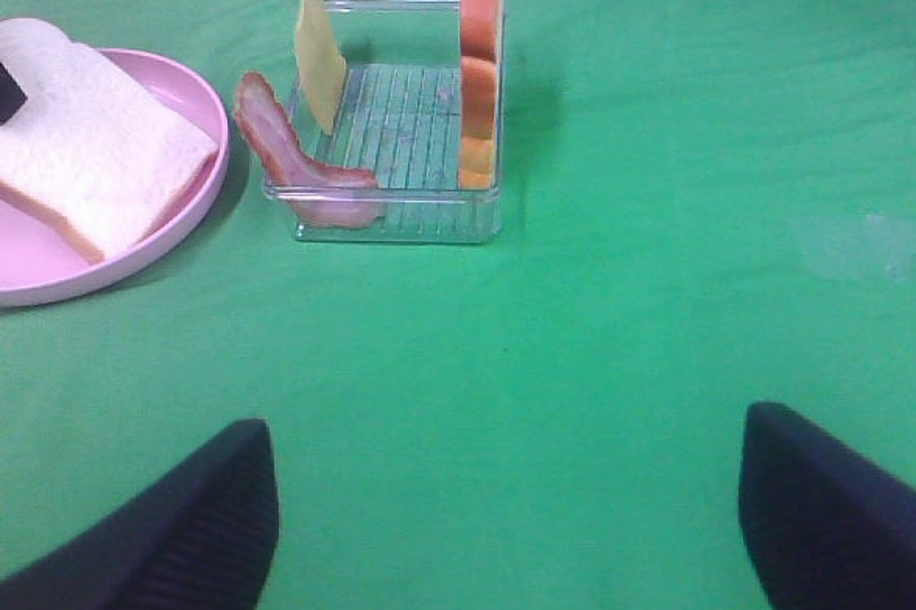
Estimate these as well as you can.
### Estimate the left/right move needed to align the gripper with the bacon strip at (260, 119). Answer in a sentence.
The lateral move that lines the hand up with the bacon strip at (260, 119) is 12.4 centimetres to the left.

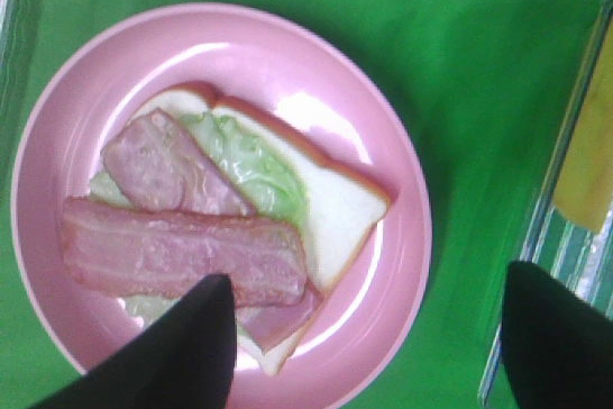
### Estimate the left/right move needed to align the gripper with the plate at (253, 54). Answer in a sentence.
The lateral move that lines the hand up with the plate at (253, 54) is 5.0 centimetres to the left.

